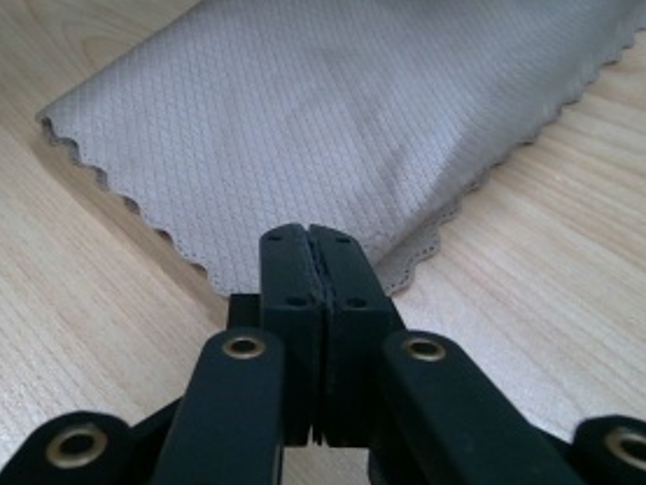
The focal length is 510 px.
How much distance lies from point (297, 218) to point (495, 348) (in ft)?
0.191

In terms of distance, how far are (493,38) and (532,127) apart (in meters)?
0.043

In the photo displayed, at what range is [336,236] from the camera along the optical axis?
10.6 centimetres

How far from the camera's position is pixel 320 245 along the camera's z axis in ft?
0.332

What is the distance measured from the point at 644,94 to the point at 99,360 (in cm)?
19.1

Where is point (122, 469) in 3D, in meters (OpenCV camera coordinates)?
(-0.022, 0.024, 0.052)

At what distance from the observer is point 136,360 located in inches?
4.60

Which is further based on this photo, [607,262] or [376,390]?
[607,262]

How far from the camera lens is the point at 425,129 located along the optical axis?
163 millimetres

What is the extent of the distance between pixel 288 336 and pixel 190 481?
0.107 feet

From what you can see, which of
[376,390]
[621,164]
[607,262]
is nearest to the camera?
[376,390]

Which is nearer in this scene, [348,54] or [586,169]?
[586,169]

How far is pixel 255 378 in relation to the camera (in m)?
0.064

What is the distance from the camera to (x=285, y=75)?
0.173 meters

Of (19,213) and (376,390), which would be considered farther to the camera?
(19,213)

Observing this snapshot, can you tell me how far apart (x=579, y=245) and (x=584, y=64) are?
78mm

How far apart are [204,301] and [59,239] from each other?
0.152ft

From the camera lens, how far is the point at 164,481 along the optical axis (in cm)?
4.7

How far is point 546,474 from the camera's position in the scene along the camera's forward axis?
5.2 cm

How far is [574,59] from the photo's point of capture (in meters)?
0.189

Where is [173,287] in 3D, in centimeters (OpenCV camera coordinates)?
(-3.9, 1.2, 12.8)

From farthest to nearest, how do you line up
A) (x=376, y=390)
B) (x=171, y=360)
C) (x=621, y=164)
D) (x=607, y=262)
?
(x=621, y=164) → (x=607, y=262) → (x=171, y=360) → (x=376, y=390)

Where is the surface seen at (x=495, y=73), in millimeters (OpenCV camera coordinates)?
(58, -58, 181)
